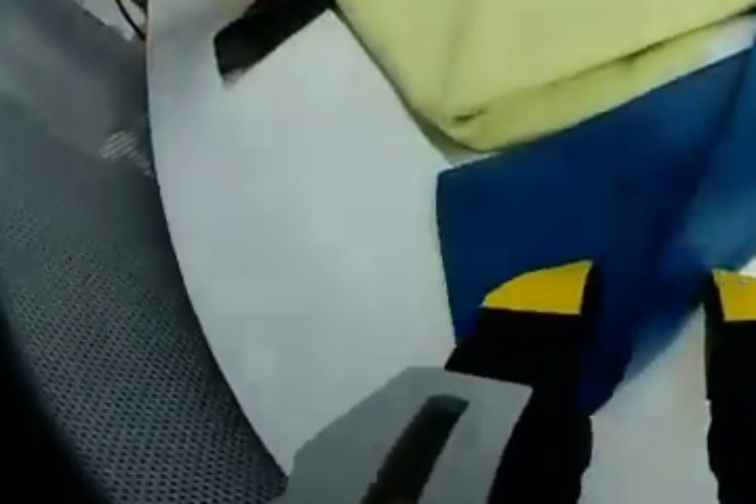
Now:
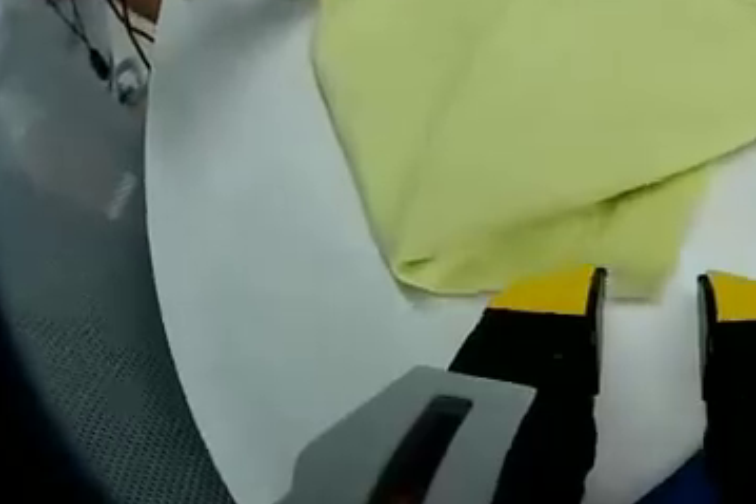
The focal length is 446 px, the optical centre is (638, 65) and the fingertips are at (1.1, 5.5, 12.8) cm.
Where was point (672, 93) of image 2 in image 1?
out of view
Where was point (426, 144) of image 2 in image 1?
[457, 27]
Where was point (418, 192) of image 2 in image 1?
[456, 65]
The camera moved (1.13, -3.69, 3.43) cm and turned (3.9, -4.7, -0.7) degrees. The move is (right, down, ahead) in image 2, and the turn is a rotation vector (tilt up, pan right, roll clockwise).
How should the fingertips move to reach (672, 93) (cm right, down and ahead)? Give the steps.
Same point in image 1: out of view, so can't triangulate
Depth by eye ≈ 17.8 cm
Right of the camera = (x − centre x) × depth ÷ focal length = (672 − 638) × 17.8 ÷ 446 = 1.4 cm
Down from the camera = (y − centre y) × depth ÷ focal length = (93 − 65) × 17.8 ÷ 446 = 1.1 cm
From the fingertips = (right, down, depth) − fingertips = (1.4, 1.1, 17.8) − (1.1, 5.5, 12.8) = (0.3, -4.4, 5.0) cm
Between the fingers? no
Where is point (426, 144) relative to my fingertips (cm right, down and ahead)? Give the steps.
Same point in image 1: (457, 27)
Lens distortion: too large to triangulate
Depth by eye ≈ 15.4 cm
Right of the camera ≈ -8.1 cm
Down from the camera ≈ 3.0 cm
From the fingertips = (right, down, depth) − fingertips = (-8.1, 3.0, 15.4) − (1.1, 5.5, 12.8) = (-9.2, -2.5, 2.6) cm
Between the fingers? no
